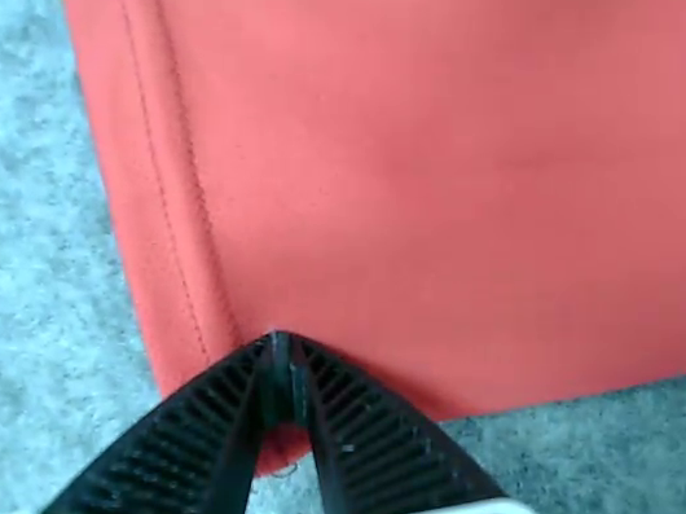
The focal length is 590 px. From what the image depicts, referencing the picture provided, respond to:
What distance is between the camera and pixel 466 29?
0.403ft

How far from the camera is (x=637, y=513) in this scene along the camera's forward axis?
5.28 inches

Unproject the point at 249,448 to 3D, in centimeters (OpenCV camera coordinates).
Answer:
(-1.7, 3.4, 10.5)

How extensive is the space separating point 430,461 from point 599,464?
0.209ft

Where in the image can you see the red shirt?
(431, 171)

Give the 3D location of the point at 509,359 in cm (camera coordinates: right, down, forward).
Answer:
(3.5, 2.2, 12.7)

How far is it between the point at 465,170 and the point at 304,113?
3.6 centimetres

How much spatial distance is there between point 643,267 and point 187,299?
0.10m

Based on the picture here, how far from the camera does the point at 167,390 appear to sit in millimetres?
124

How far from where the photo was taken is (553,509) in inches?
5.25

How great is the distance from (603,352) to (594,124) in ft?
0.16

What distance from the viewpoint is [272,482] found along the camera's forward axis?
131mm

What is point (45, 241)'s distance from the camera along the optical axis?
127mm

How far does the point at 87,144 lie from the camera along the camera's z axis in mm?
127

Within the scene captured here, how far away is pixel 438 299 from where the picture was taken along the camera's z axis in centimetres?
12.6
